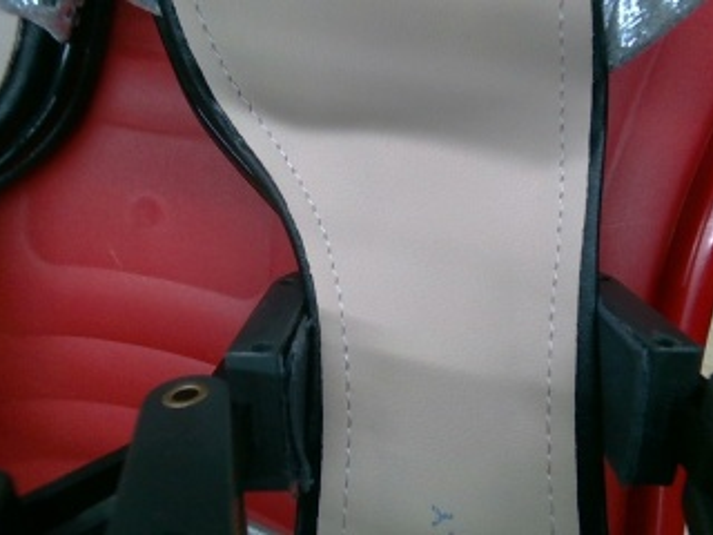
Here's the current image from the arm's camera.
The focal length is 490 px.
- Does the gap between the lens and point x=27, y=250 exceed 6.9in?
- no
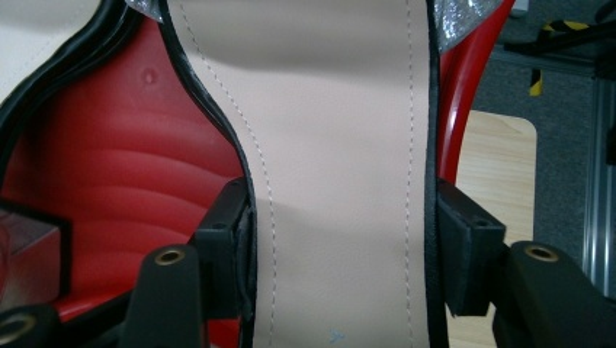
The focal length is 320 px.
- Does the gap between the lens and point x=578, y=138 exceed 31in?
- yes
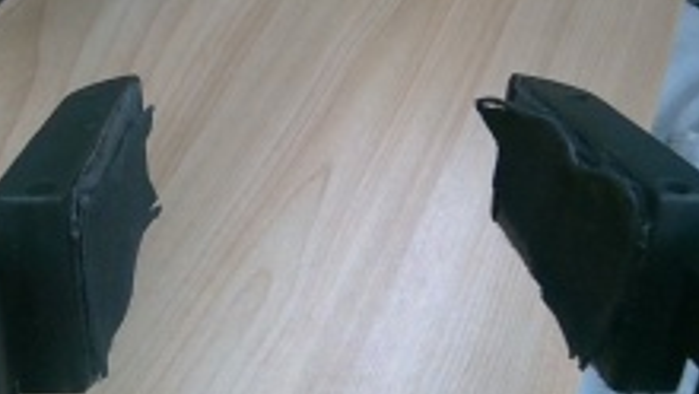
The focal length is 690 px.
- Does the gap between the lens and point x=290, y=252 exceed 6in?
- yes
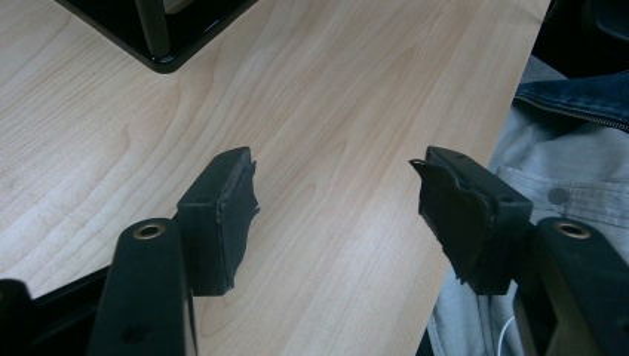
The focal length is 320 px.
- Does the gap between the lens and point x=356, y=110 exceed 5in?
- yes
